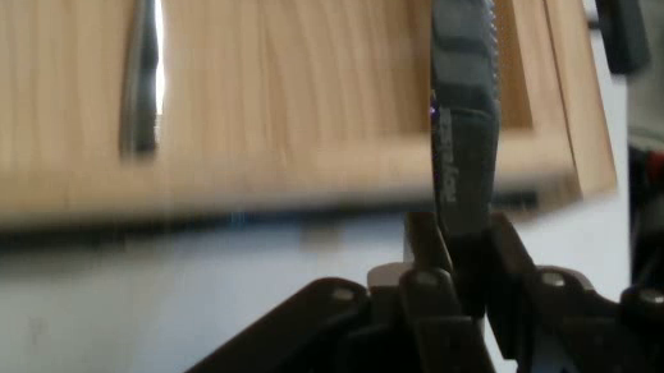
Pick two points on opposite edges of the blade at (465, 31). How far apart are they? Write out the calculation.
Real size: about 1.4 cm
Edge pixels: (433, 31), (495, 31)
Size in the image = 495 - 433 = 62 px
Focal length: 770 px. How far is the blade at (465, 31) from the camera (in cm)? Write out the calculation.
Distance = focal length * real size / size in the image = 770 * 1.4 / 62 = 17.4 cm
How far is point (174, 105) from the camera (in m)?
0.401
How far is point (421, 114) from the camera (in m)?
0.420
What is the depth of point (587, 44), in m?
0.353
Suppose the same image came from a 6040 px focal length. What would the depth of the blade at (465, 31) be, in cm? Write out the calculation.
Distance = focal length * real size / size in the image = 6040 * 1.4 / 62 = 136.4 cm
